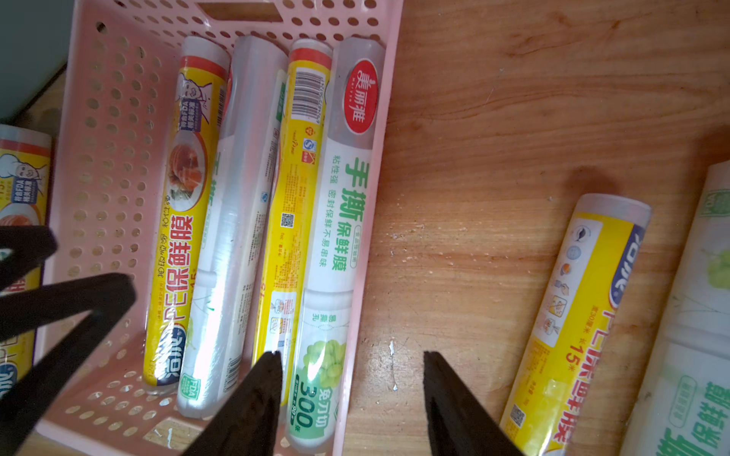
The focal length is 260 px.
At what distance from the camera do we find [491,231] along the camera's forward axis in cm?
22.1

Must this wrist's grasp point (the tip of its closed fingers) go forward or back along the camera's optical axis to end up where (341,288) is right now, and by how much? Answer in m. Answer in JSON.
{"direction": "forward", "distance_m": 0.100}

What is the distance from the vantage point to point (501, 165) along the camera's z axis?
220mm

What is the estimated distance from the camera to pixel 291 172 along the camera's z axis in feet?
0.683

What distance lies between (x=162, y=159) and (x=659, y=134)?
448 millimetres

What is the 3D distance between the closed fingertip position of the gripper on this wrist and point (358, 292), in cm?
6.5

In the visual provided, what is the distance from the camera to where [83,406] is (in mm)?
219

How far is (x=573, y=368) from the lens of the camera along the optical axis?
6.87 inches

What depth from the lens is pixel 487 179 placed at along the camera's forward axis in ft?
0.728

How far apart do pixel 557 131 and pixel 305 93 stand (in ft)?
0.690

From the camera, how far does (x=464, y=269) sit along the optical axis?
225mm

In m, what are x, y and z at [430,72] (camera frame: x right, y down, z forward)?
(0.066, -0.127, 0.231)

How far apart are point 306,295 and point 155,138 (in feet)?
0.732

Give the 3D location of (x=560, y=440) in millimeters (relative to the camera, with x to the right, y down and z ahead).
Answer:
(140, 140, 176)

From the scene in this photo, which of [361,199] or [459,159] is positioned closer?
[361,199]

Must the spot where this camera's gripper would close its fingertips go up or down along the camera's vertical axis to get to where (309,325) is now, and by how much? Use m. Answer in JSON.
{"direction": "down", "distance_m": 0.023}

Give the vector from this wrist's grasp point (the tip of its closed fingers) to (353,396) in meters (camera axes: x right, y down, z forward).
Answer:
(-0.005, 0.103, 0.147)

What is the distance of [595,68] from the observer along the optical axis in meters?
0.207

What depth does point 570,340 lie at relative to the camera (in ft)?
0.579

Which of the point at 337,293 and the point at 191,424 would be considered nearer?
the point at 337,293

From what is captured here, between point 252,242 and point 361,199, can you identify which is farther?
point 252,242

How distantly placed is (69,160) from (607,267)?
40.8 centimetres

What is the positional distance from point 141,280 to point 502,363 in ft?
1.189

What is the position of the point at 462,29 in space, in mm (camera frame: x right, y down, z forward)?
(93, -160, 227)

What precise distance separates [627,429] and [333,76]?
33.9cm
